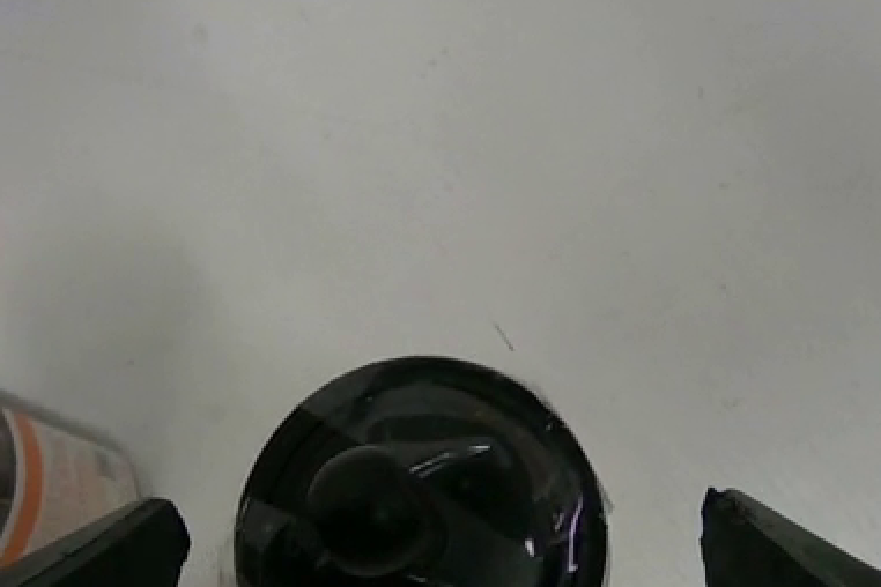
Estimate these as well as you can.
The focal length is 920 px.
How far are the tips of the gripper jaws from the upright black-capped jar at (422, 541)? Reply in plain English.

The upright black-capped jar at (422, 541) lies roughly 0.6 inches from the fingertips.

